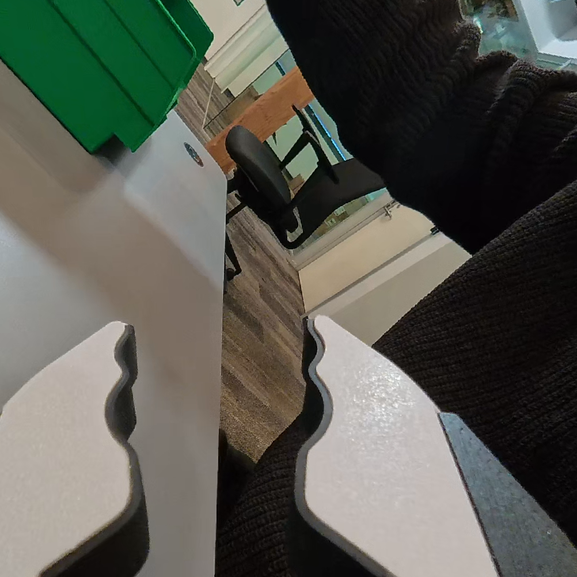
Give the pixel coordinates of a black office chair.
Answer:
(295, 183)

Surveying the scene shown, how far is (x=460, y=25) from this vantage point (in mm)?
416

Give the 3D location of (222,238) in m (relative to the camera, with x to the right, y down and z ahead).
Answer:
(-0.074, -0.049, 0.495)

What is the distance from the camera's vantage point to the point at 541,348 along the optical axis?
27.6 centimetres

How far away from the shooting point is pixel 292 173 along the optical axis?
4.40 meters

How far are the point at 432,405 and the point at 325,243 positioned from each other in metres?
4.27

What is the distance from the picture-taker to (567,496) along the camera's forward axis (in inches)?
8.92

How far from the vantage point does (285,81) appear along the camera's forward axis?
111.06 inches

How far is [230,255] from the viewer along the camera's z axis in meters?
2.51

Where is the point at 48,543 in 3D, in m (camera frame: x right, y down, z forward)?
(-0.035, 0.037, 0.058)

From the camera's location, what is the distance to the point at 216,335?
0.34m

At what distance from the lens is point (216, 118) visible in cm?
473.9

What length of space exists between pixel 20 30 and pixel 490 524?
1.170ft

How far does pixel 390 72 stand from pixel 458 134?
0.233 ft
